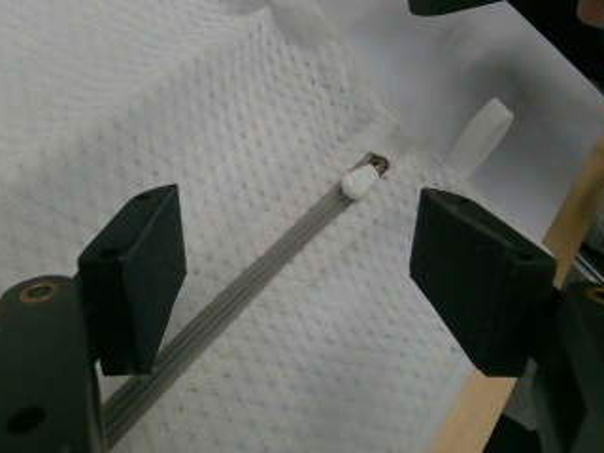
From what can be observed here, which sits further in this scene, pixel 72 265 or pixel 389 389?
pixel 389 389

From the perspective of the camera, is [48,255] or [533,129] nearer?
[48,255]

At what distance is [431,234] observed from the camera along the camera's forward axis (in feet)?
0.347

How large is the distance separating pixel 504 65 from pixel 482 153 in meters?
0.121

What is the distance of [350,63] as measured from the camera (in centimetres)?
20.4

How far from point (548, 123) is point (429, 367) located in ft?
0.595

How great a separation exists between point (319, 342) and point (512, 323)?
8.1 cm

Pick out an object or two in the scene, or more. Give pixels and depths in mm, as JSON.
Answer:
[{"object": "grey zipper", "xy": [250, 291], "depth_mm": 147}, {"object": "pale blue sheet", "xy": [523, 76], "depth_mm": 267}]

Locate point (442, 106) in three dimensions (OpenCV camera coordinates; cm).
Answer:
(7.5, -6.4, 22.6)

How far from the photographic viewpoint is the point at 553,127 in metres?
0.261

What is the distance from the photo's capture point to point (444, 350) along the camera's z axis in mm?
171

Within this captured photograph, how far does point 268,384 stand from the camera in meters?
0.138

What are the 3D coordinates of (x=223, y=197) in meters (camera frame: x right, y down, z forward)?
(-0.030, -0.011, 0.157)

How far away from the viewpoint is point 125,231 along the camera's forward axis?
8.1 cm

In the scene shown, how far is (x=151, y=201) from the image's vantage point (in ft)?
0.314

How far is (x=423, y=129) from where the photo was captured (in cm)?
21.3

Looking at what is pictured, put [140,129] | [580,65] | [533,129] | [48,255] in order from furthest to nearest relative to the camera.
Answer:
[580,65] > [533,129] > [140,129] > [48,255]

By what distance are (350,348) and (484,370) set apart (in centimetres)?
7.3
